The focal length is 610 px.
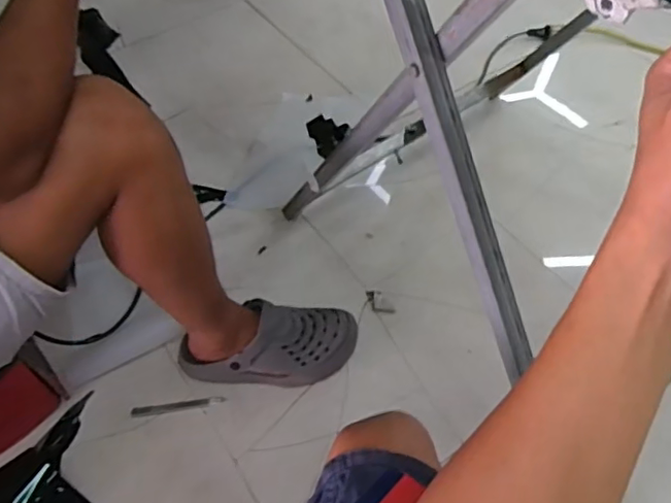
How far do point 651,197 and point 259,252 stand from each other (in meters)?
0.882

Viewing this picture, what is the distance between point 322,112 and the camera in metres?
1.315

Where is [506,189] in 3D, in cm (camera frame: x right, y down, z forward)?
(32.5, -11.8, 115.6)

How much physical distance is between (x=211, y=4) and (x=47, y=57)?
1.155 metres

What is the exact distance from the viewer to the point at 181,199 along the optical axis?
2.242ft

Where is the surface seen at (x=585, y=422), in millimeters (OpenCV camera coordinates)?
(113, 77, 274)

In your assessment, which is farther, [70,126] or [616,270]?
[70,126]

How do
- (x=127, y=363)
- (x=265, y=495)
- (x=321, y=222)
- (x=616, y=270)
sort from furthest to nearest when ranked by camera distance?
(x=321, y=222) > (x=127, y=363) > (x=265, y=495) > (x=616, y=270)

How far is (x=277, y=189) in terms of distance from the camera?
1179 mm

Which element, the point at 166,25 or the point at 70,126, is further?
the point at 166,25

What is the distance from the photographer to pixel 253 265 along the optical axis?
107.5 centimetres

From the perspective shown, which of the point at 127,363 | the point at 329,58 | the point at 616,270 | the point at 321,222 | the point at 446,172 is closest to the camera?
the point at 616,270

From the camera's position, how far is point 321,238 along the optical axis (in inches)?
43.07

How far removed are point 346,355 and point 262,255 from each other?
0.272m

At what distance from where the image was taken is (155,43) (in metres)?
1.510

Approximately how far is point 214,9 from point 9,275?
120.1 centimetres

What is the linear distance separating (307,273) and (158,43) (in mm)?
842

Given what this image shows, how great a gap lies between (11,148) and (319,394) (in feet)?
1.814

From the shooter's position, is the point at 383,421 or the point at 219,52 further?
the point at 219,52

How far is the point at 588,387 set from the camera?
10.87 inches

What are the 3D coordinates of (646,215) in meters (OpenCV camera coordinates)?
(0.139, -0.016, 0.272)

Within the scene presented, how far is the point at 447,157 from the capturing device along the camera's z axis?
1.880ft

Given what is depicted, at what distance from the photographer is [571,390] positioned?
279 mm
